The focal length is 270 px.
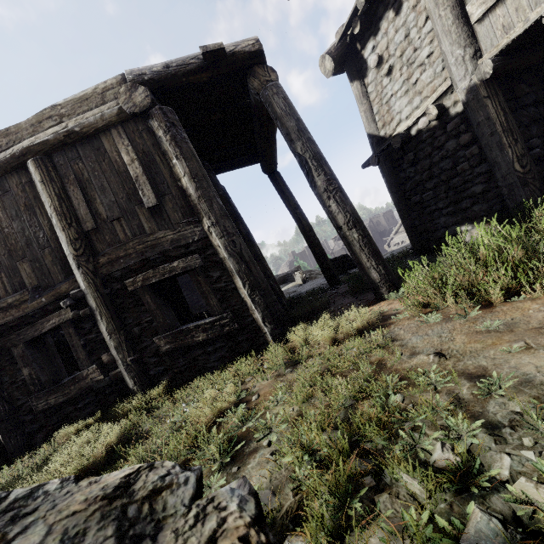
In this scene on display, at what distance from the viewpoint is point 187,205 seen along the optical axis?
4766mm

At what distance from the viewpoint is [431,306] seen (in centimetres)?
329

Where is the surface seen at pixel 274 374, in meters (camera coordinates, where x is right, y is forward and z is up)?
(0.04, 3.46, -1.30)

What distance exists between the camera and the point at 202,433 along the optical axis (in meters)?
2.65

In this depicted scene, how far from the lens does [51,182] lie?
483 centimetres

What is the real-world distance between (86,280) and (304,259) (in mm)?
59906

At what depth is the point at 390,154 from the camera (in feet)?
23.8

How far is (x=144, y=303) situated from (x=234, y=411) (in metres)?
2.83

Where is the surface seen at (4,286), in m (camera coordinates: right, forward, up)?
(-4.83, 4.92, -0.25)

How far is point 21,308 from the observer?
16.0 feet

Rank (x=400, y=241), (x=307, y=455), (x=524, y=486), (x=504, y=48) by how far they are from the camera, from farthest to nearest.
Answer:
1. (x=400, y=241)
2. (x=504, y=48)
3. (x=307, y=455)
4. (x=524, y=486)

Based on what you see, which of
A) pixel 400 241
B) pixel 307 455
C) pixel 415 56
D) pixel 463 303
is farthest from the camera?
pixel 400 241

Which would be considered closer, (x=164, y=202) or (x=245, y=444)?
(x=245, y=444)

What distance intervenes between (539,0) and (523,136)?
1.89m

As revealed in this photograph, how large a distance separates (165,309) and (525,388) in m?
4.73

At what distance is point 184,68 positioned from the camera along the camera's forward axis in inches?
186

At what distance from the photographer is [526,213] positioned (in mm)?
4512

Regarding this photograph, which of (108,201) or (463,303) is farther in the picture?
(108,201)

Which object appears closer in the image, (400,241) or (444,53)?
(444,53)

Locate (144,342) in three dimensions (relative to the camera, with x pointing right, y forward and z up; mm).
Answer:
(-2214, 4738, -1222)

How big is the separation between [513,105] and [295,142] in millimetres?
4087

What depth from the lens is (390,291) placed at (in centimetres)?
450

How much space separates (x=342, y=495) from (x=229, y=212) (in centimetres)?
661
